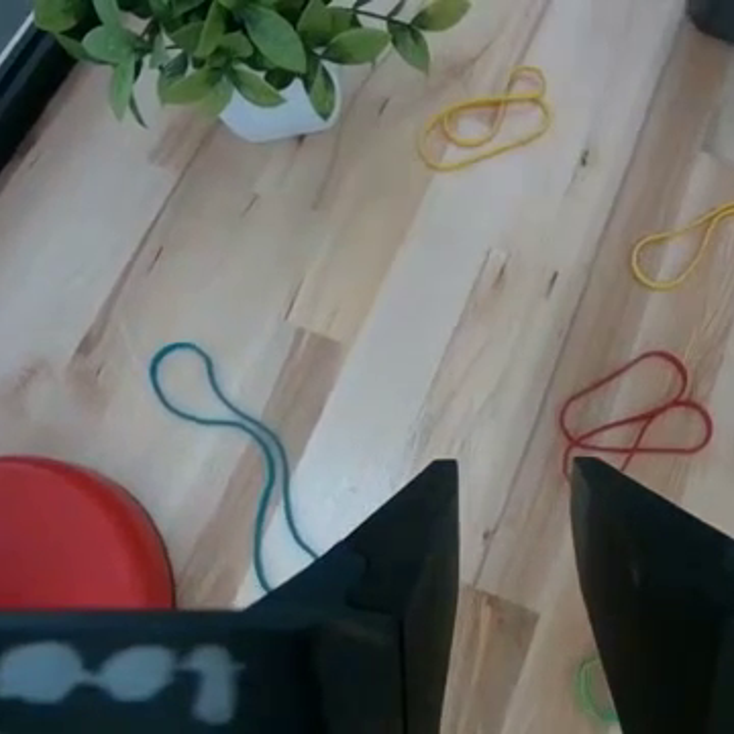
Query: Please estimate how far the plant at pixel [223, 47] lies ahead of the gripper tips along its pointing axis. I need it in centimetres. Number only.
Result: 18.9
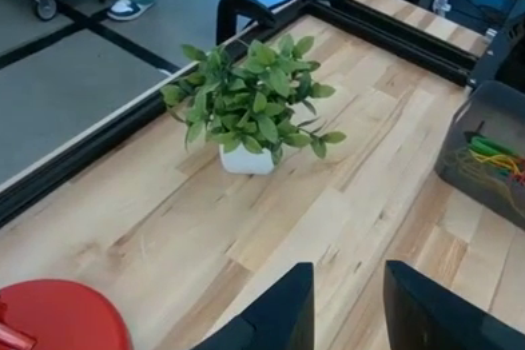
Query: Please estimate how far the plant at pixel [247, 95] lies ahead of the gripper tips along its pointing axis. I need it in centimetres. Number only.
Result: 31.7
